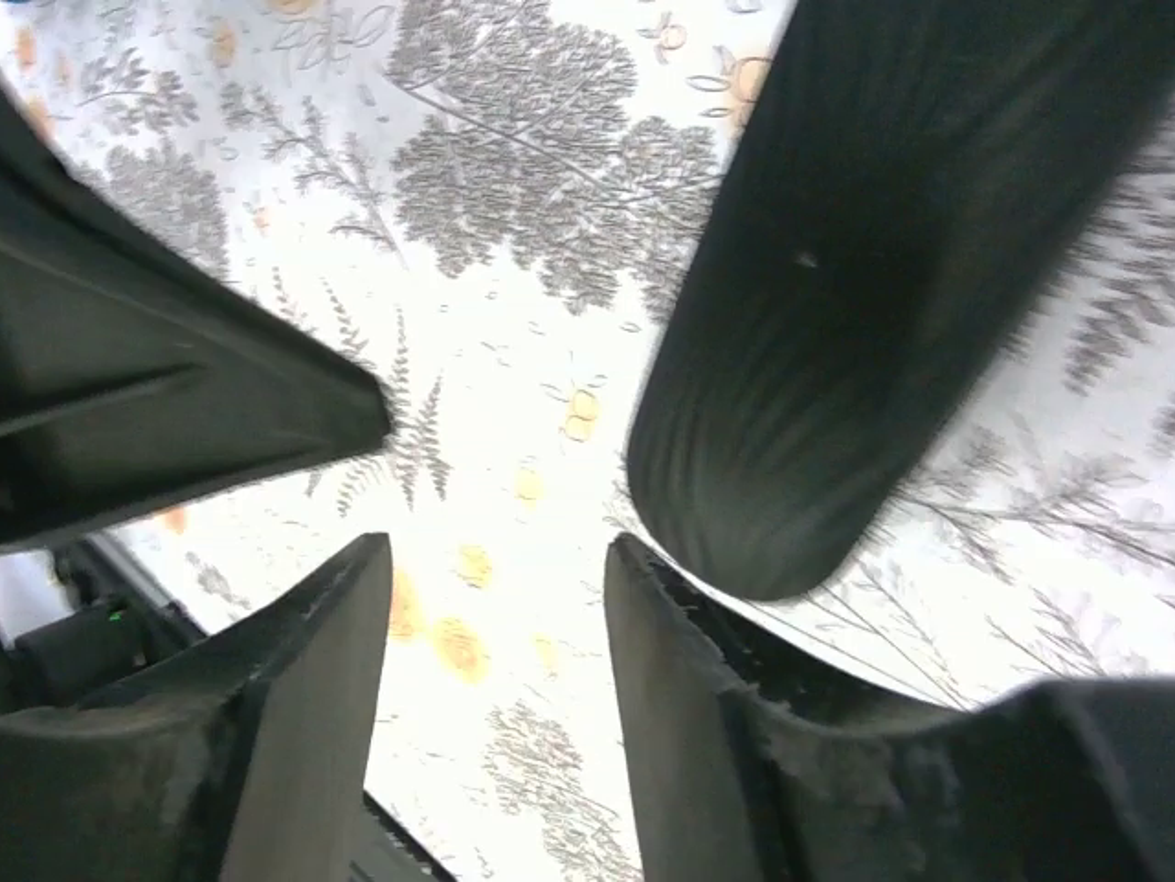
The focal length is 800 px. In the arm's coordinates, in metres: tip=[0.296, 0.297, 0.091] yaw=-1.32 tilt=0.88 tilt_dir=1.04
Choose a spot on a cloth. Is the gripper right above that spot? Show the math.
Cloth: at (369, 151)
Going straight down, the gripper lands at: (710, 445)
Error right in the image ≈ -0.128 m
Error up in the image ≈ 0.080 m
Image right, in the arm's axes = (cos(yaw), sin(yaw)) = (cos(-1.32), sin(-1.32)) = (0.248, -0.969)
Image up, in the arm's axes = (-sin(yaw), cos(yaw)) = (0.969, 0.248)
Move = error right × image right + error up × image up = -0.128 × (0.248, -0.969) + 0.080 × (0.969, 0.248) = (0.046, 0.144) m
New position = tip + move = (0.296, 0.297) + (0.046, 0.144) = (0.342, 0.441) m
Length of the move = √(0.046² + 0.144²) = 0.151 m
Lined up (within 0.02 m)? 0.151 ≥ 0.02, so no
